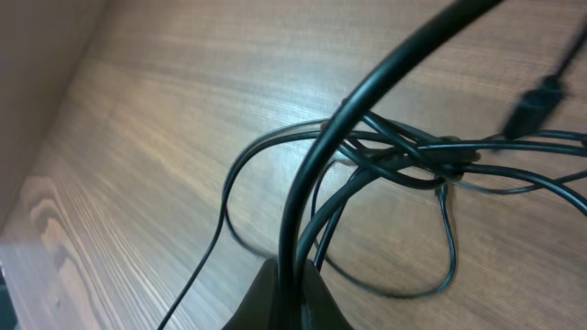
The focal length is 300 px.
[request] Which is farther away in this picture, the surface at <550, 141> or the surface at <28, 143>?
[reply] surface at <28, 143>
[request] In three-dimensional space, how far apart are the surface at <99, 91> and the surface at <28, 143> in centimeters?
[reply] 25.7
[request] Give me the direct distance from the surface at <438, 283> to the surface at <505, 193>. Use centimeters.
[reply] 8.1
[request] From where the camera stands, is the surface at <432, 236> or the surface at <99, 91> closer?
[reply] surface at <432, 236>
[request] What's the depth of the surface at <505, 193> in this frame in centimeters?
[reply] 21.1
